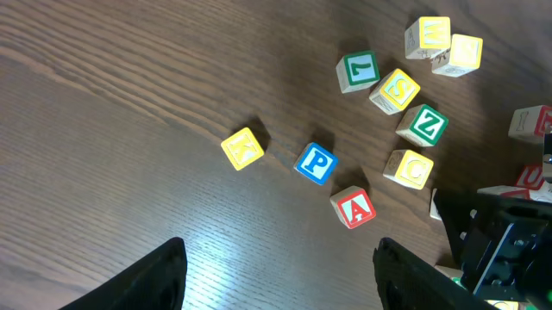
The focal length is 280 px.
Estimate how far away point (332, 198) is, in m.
0.281
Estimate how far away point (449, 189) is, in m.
0.296
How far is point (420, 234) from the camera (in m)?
0.295
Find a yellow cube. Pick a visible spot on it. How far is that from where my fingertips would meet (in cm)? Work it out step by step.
Where the fingertips would meet: at (275, 254), depth ≈ 9.5 cm
Yellow cube: at (242, 147), depth ≈ 25.9 cm
Forward = object depth - fingertip depth = 25.9 - 9.5 = 16.4 cm
Right of the fingertips ≈ -3.2 cm
Down from the fingertips ≈ -4.1 cm
Straight-line distance = √(forward² + right² + down²) = √(16.4² + (-3.2)² + (-4.1)²) = 17.2 cm
